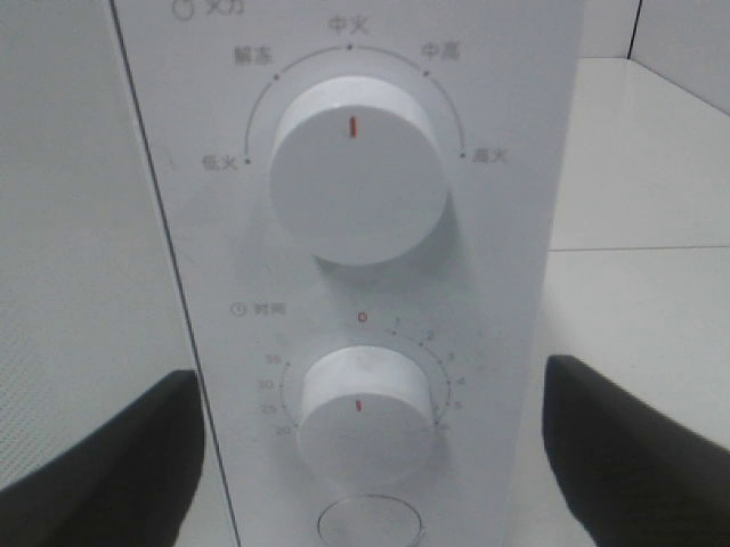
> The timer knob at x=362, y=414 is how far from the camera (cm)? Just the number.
14.6
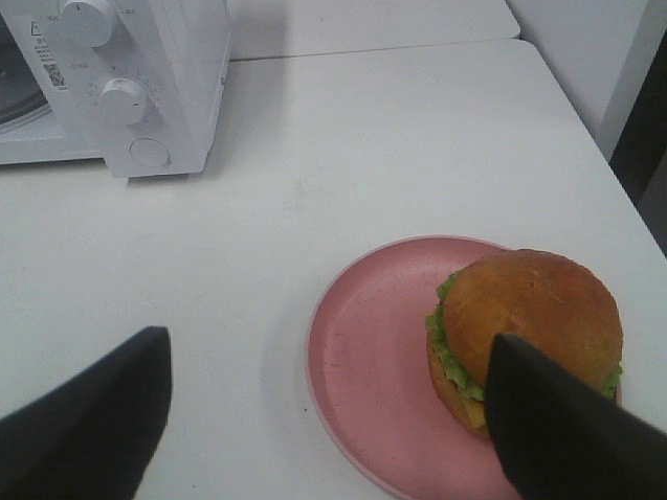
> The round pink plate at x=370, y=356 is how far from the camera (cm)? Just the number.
37.3
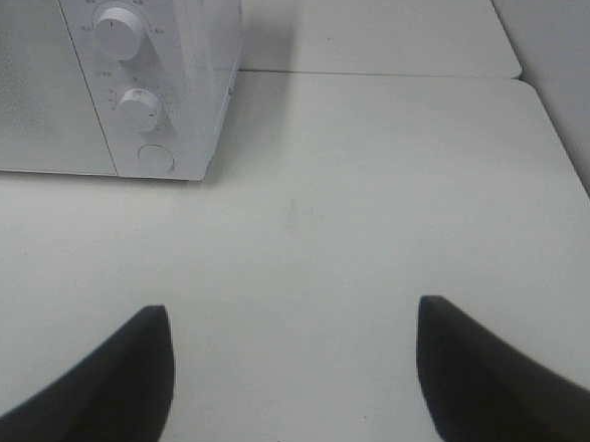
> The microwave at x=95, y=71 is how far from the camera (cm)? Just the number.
43.5
